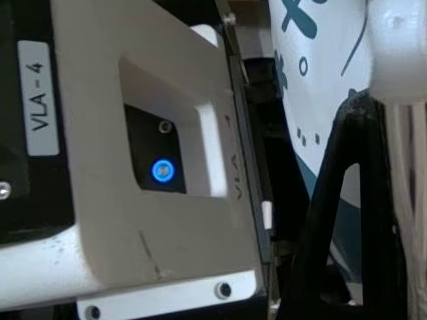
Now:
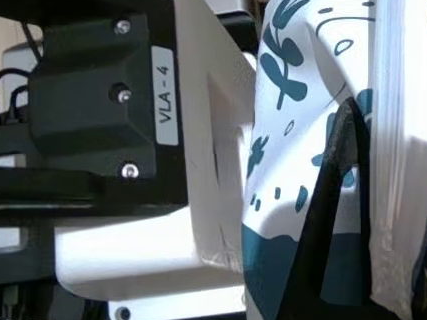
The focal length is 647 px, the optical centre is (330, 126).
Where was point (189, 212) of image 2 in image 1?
[78, 232]
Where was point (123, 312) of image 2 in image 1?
[93, 311]
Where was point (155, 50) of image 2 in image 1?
[23, 45]
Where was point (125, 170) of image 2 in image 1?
out of view
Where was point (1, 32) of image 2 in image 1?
out of view
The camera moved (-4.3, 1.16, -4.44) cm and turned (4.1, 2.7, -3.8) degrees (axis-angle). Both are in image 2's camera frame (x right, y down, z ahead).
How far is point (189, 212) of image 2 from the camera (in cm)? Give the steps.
Match in image 1: (78, 232)
Lens distortion: small
Corrected for the turn = (78, 232) rotated by (-4.1, -2.7, 3.8) degrees = (30, 264)
Shift in x = 30 - 189 = -159 px
Pixels from centre = 30 - 330 = -300 px
Depth = (focal length × move right - pixels from centre × move ahead) / shift = (647 × (-4.3) - (-300) × (-4.44)) / (-159) = (-2782.1 - 1332) / (-159) = -4114.1 / (-159) = 25.9 cm
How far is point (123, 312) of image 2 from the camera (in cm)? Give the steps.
Match in image 1: (93, 311)
Lens distortion: small
Corrected for the turn = (93, 311) rotated by (-4.1, -2.7, 3.8) degrees = (38, 348)
Shift in x = 38 - 123 = -85 px
Pixels from centre = 38 - 330 = -292 px
Depth = (focal length × move right - pixels from centre × move ahead) / shift = (647 × (-4.3) - (-292) × (-4.44)) / (-85) = (-2782.1 - 1296.48) / (-85) = -4078.58 / (-85) = 48.0 cm
